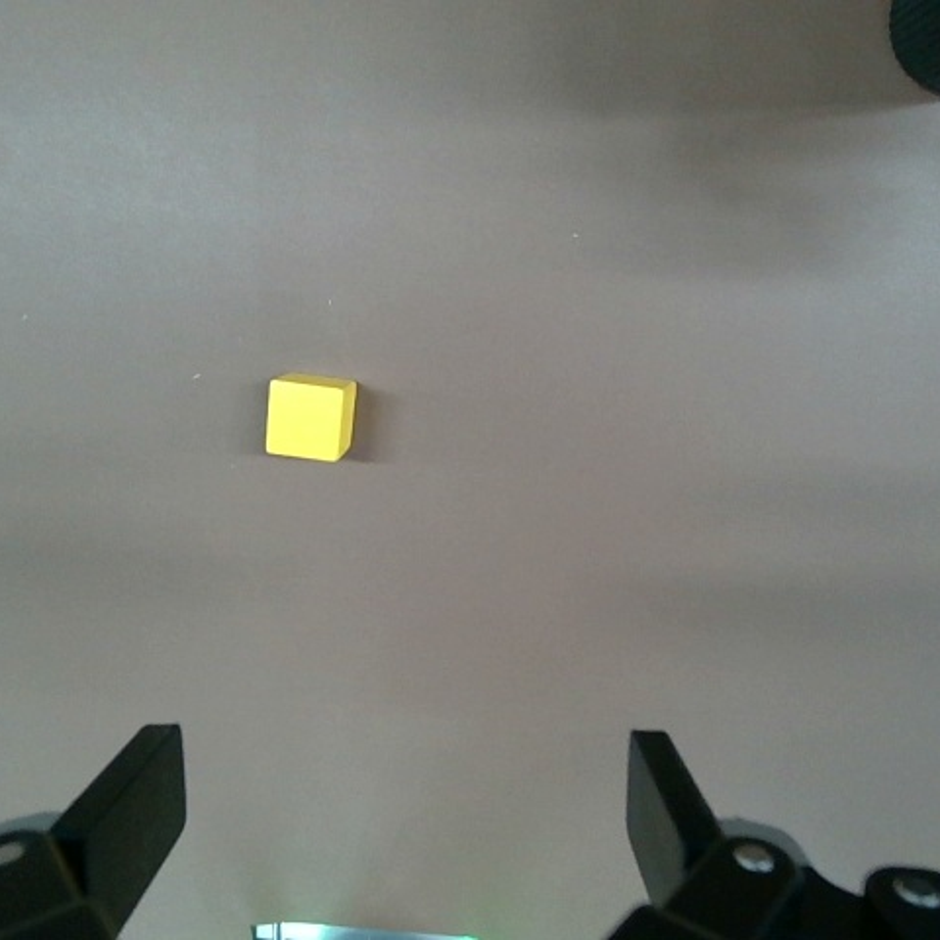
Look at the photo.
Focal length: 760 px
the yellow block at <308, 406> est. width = 5.3 centimeters
